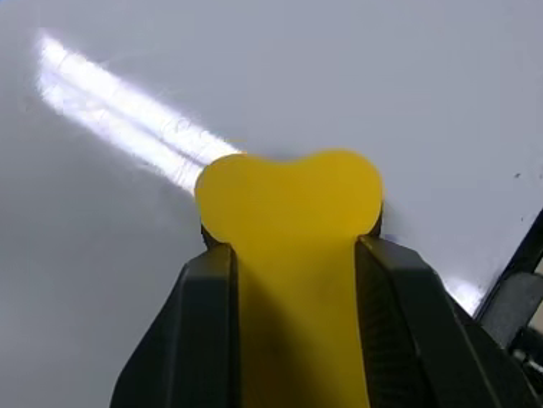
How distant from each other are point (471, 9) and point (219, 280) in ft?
0.297

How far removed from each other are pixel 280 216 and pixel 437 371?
0.143 feet

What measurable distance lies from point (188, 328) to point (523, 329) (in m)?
0.082

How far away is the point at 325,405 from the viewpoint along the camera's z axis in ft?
0.321

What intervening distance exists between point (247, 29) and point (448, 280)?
0.239 feet

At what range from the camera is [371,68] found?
131 millimetres

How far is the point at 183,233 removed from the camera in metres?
0.129

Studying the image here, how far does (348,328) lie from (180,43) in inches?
3.02

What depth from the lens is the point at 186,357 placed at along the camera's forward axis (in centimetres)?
6.7

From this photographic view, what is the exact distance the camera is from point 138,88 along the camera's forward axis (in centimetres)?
13.3

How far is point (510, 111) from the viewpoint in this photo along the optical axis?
128 millimetres

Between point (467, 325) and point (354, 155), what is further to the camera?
point (354, 155)

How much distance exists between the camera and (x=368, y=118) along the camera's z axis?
13.0 centimetres

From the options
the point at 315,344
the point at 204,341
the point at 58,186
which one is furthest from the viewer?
the point at 58,186

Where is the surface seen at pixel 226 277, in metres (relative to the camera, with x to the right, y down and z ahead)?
(-0.007, 0.011, 0.084)

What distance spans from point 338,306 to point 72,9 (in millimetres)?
95

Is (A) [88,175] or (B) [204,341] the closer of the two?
(B) [204,341]

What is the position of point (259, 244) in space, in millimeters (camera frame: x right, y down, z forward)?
(-2, 7, 101)

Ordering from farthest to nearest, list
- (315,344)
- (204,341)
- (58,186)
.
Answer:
(58,186)
(315,344)
(204,341)

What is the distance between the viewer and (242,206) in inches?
4.00

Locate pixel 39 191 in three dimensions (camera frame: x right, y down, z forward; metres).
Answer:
(-0.055, -0.003, 0.131)

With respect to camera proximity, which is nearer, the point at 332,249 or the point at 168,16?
the point at 332,249

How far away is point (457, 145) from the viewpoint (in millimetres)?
128
